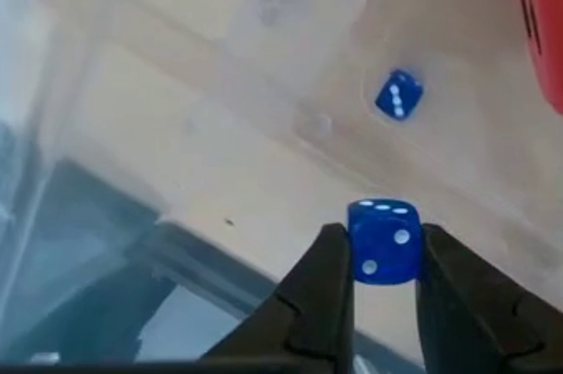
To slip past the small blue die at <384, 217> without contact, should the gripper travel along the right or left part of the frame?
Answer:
left
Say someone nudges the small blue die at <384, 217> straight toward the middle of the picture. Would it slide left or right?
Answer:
left
